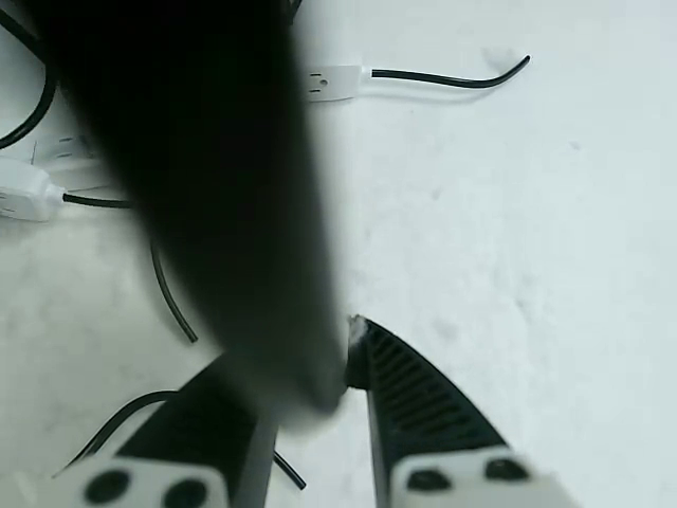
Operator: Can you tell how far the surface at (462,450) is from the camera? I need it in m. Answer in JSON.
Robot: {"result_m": 0.083}
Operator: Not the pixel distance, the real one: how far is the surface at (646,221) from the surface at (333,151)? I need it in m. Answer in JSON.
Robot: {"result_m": 0.193}
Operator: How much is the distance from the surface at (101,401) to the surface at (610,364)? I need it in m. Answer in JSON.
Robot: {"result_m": 0.250}
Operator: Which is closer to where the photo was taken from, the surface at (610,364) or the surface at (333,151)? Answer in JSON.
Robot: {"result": "surface at (610,364)"}
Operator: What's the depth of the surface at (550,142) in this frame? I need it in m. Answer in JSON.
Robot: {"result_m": 0.307}
